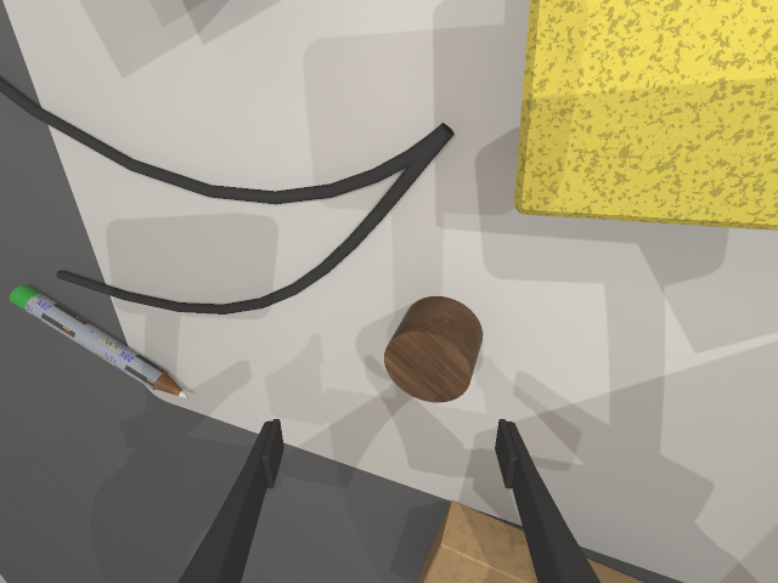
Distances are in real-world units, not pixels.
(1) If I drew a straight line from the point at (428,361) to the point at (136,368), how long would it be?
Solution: 6.9 inches
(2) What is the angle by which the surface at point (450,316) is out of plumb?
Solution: 0 deg
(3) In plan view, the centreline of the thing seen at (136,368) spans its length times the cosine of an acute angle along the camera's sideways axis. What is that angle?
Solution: 24 deg
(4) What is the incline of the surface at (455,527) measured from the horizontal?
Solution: 90 deg
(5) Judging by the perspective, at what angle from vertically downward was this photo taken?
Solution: 37 deg
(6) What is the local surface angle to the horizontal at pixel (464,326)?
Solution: 90 deg
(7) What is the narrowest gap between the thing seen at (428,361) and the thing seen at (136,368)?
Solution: 5.6 inches
